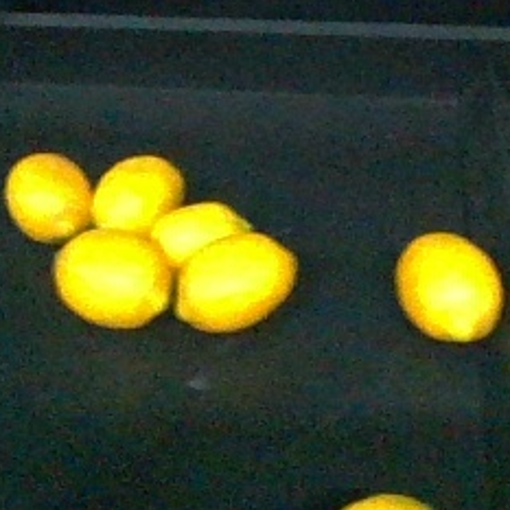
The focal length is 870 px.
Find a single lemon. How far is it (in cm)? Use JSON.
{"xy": [451, 287], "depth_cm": 59.0}
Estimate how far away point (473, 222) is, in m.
0.70
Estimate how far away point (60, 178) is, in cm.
71.0
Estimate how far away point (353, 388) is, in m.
0.59
